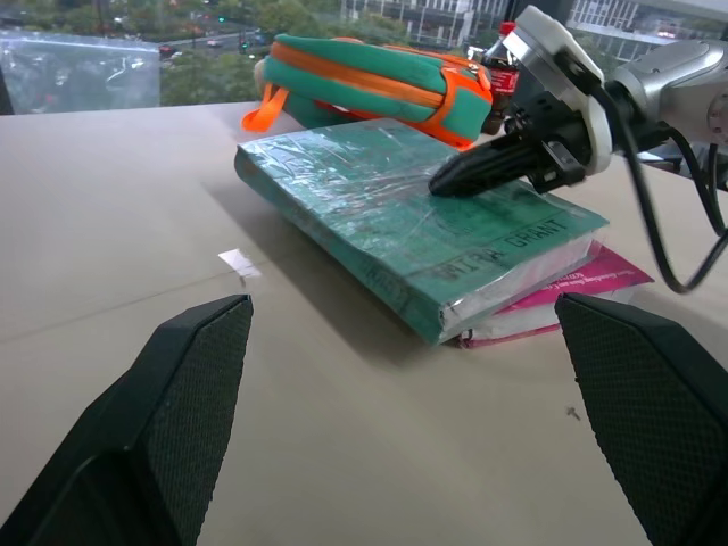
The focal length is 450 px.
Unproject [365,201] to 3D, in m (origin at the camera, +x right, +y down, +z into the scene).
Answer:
(0.001, -0.051, 0.308)

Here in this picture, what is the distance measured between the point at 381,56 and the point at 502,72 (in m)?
0.261

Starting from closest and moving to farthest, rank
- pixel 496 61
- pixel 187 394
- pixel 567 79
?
pixel 187 394, pixel 567 79, pixel 496 61

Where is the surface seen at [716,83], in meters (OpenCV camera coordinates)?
(0.215, -0.118, 0.269)

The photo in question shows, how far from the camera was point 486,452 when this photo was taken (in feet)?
0.670

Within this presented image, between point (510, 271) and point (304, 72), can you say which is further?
point (304, 72)

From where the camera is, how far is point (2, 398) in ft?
0.633

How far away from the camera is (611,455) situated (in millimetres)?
80

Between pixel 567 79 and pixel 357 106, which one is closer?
pixel 567 79

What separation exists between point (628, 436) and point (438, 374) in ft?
0.555

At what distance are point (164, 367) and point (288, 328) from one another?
0.625 ft

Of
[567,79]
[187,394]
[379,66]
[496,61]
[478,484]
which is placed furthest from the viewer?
[496,61]

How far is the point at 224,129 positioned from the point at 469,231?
0.339m

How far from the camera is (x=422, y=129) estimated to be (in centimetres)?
49.1

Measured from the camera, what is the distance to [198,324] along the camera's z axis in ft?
0.254

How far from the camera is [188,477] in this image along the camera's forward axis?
0.222 ft

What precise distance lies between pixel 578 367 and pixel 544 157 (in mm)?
230

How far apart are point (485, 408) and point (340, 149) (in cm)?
23.9

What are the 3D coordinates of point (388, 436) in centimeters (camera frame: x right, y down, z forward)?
(1.1, 7.4, 20.5)

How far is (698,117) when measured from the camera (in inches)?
11.10

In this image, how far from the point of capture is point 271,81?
0.494 m

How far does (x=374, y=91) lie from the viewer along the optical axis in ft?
1.424
